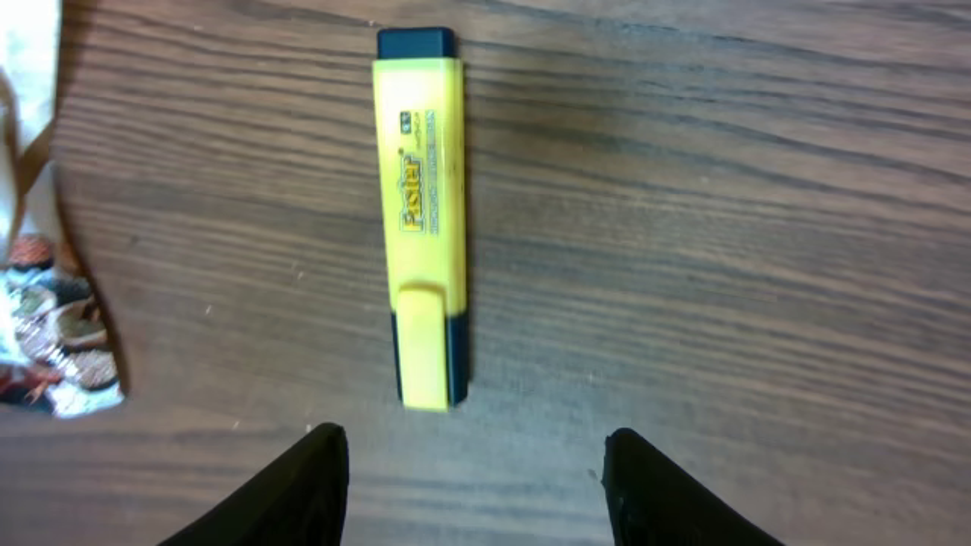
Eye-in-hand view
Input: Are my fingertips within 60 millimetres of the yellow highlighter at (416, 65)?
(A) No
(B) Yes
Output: A
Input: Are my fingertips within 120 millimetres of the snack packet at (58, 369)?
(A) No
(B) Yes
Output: A
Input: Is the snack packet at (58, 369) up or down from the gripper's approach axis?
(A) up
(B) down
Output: B
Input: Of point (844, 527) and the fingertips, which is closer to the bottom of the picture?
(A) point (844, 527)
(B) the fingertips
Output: A
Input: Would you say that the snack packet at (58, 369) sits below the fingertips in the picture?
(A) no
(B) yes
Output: A
